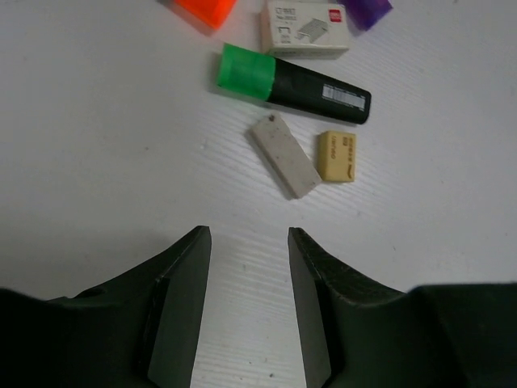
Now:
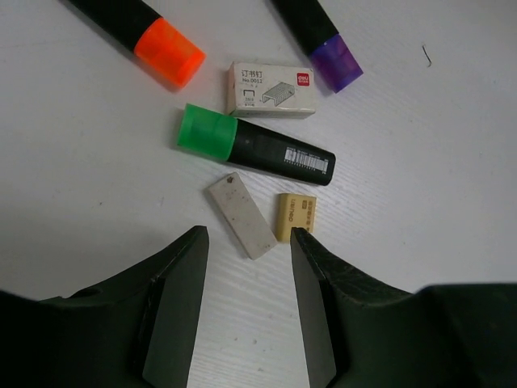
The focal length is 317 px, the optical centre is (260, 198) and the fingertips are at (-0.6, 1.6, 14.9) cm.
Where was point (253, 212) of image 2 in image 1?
[296, 149]
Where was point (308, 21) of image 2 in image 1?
out of view
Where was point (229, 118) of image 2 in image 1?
[267, 57]
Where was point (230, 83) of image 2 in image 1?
[264, 23]
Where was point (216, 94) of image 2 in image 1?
[250, 36]
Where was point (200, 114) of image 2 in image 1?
[238, 54]
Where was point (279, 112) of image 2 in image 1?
[314, 50]
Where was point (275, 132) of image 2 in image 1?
[312, 70]
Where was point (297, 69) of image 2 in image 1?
[329, 6]
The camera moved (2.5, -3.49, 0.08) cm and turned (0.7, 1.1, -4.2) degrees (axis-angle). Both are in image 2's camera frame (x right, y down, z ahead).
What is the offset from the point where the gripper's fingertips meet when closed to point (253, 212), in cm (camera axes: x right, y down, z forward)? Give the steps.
Same point in image 1: (296, 149)
Lens distortion: small
With the camera's turn undone = (296, 149) rotated by (-0.7, -1.1, 4.2) degrees = (293, 156)
Parallax in y = 156 - 212 = -56 px
Pixels from centre = 156 - 198 = -42 px
Depth = (focal length * move down - pixels from centre * move ahead) / parallax = (317 * (-3.49) - (-42) * 0.08) / (-56) = (-1106.33 - (-3.36)) / (-56) = -1102.97 / (-56) = 19.7 cm
Right of the camera = (x - centre x) * depth / focal length = (253 - 260) * 19.7 / 317 = -0.4 cm
Down from the camera = (y - centre y) * depth / focal length = (212 - 198) * 19.7 / 317 = 0.9 cm
From the fingertips = (right, down, depth) - fingertips = (-0.4, 0.9, 19.7) - (-0.6, 1.6, 14.9) = (0.2, -0.7, 4.8) cm
Would closing now pinch that exact spot? no
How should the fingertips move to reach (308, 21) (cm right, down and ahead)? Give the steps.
Same point in image 1: out of view, so can't triangulate
Depth by eye ~ 20.5 cm
Right of the camera ~ 3.1 cm
Down from the camera ~ -11.6 cm
From the fingertips = (right, down, depth) - fingertips = (3.1, -11.6, 20.5) - (-0.6, 1.6, 14.9) = (3.7, -13.2, 5.6) cm
Would closing now pinch that exact spot? no
